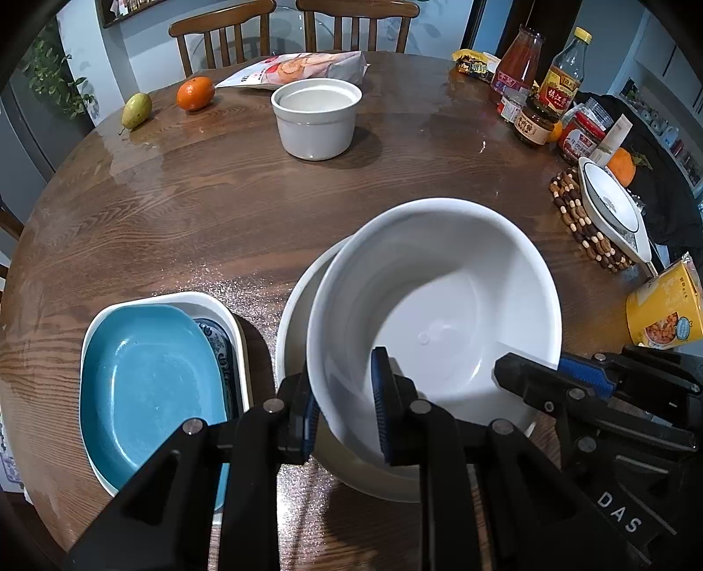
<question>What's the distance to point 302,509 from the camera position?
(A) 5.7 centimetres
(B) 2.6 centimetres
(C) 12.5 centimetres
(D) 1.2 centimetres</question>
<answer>C</answer>
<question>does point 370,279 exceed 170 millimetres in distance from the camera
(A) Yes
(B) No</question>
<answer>B</answer>
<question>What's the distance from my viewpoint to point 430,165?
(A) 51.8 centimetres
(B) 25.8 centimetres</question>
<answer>B</answer>
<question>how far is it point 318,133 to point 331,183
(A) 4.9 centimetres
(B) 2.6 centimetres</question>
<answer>A</answer>
